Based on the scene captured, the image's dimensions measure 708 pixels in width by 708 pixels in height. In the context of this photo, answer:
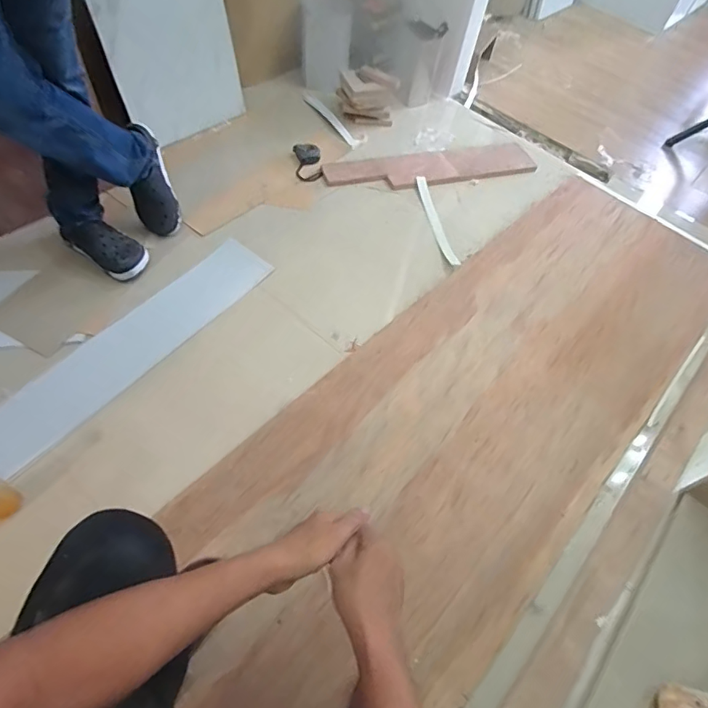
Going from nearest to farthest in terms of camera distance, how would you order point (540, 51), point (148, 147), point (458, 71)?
point (148, 147) < point (458, 71) < point (540, 51)

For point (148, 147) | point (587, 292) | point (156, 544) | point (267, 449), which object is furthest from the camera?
point (587, 292)

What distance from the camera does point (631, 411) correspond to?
1143mm

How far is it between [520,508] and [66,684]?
2.790 feet

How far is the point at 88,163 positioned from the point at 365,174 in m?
0.812

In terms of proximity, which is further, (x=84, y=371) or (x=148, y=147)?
(x=148, y=147)

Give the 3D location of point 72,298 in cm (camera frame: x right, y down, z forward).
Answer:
(-68.5, -13.5, 118.1)

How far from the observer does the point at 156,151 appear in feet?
4.019

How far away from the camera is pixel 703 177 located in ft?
7.049

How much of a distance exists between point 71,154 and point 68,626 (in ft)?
3.026

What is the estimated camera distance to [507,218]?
1.529 m

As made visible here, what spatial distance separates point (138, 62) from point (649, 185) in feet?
5.783

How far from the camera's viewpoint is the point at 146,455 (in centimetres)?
99.3

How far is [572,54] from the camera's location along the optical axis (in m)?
2.088

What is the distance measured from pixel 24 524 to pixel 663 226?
187.8cm

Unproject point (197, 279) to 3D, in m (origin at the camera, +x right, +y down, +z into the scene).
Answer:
(-0.403, -0.192, 1.251)

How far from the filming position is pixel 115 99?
1.341 meters

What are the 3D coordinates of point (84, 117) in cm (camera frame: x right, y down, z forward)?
(-54.1, -47.4, 97.4)

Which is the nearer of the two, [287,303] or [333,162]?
[287,303]

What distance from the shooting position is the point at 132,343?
43.98 inches

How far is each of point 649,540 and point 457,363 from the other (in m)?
0.531

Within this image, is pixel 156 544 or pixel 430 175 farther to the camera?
pixel 430 175

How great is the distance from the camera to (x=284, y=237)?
1.374m
